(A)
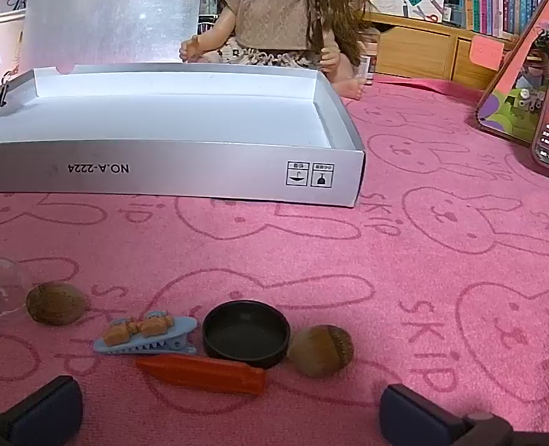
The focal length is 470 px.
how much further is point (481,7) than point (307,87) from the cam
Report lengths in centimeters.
11.1 cm
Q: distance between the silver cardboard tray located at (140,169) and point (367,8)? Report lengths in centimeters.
43.6 cm
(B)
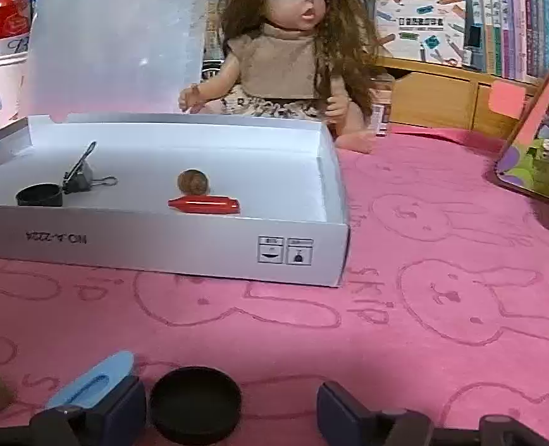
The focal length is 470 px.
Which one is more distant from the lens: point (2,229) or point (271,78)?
point (271,78)
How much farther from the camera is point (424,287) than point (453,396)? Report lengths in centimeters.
7.5 cm
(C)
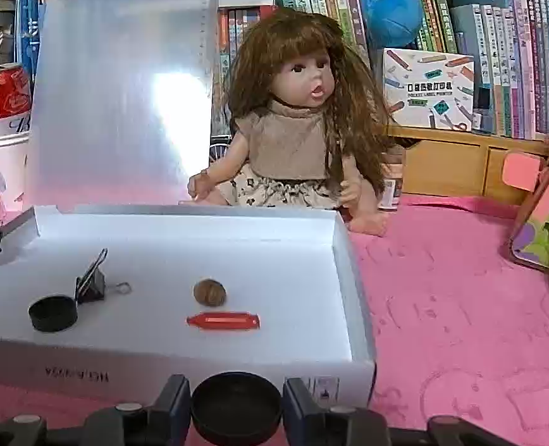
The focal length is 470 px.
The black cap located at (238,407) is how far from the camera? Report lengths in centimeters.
14.5 cm
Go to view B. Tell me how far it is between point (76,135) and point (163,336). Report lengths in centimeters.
30.7 cm
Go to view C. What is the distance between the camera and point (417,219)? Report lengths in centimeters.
50.9 cm
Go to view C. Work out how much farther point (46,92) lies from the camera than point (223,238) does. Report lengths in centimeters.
8.6 cm
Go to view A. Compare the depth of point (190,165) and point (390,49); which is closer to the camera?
point (190,165)
